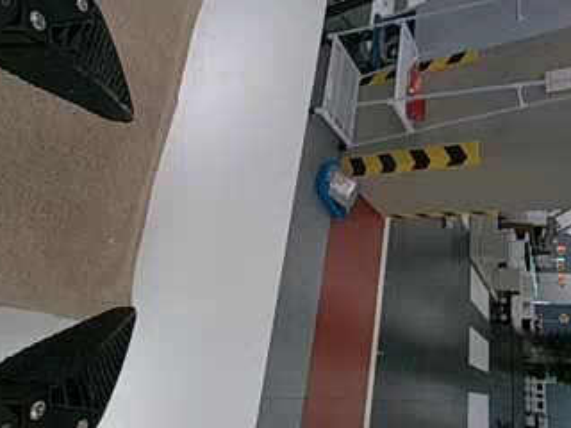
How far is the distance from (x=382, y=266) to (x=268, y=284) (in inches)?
105.40

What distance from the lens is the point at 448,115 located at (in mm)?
2139

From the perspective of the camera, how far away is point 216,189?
1.364 ft

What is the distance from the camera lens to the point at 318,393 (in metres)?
2.117

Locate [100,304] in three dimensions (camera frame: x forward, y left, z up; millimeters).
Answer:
(290, 138, -68)

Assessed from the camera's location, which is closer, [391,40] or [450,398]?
[391,40]

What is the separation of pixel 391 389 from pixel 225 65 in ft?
10.536

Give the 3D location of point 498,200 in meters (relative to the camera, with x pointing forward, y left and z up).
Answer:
(2.386, -1.321, 0.084)

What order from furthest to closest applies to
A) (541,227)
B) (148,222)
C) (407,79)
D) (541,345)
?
(541,345), (541,227), (407,79), (148,222)

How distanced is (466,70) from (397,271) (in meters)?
1.714

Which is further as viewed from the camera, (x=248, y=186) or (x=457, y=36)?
(x=457, y=36)

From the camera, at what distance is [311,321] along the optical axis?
6.859 ft

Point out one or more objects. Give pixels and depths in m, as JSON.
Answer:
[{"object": "towel", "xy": [63, 179], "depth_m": 0.269}]

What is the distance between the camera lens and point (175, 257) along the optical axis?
0.366 m

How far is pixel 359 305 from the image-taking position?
2.623m

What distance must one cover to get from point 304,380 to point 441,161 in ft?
4.533

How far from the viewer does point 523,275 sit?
7635 mm

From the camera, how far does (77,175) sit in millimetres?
276
